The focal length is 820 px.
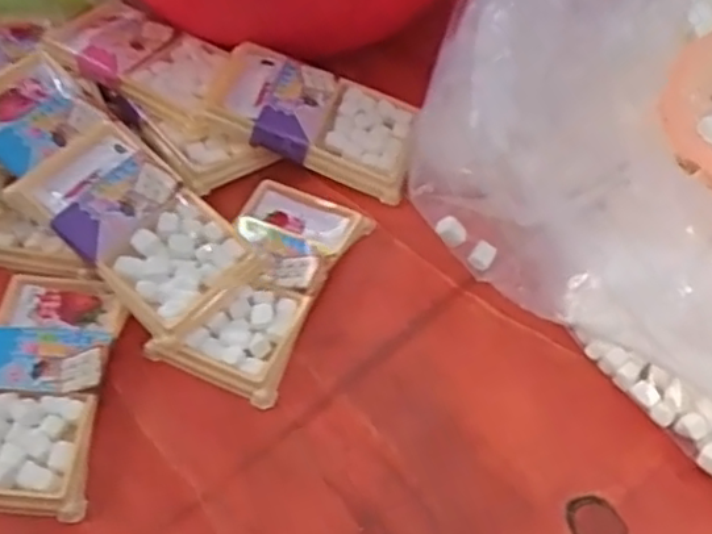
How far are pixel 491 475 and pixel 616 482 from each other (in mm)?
63

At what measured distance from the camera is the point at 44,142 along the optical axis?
1.554ft

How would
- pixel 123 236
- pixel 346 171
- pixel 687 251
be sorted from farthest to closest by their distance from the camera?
pixel 346 171 > pixel 123 236 > pixel 687 251

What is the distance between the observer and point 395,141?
1.703 feet

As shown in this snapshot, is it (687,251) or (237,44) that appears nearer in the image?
(687,251)

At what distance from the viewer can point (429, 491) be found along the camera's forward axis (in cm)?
41.1

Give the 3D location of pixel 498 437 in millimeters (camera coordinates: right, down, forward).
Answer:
(75, 89, 428)

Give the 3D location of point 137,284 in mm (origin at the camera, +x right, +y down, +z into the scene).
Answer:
(-118, 10, 442)

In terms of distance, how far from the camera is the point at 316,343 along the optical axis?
18.22 inches

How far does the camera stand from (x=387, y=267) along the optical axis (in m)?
0.485

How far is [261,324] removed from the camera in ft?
1.478

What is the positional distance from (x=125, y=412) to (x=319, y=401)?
10.1 cm

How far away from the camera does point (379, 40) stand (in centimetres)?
56.6

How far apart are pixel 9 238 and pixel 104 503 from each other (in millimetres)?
171

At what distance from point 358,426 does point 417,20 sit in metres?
0.286

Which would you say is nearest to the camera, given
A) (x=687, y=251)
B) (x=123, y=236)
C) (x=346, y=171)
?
(x=687, y=251)

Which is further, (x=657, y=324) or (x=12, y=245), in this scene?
(x=12, y=245)

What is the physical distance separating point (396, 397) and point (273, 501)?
0.273 ft

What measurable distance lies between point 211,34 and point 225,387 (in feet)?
0.801

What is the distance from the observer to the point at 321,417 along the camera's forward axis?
0.432 metres

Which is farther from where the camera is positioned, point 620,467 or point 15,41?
point 15,41

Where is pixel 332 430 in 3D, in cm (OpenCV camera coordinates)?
(-1.2, 8.6, 42.7)

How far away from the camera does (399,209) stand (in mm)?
509
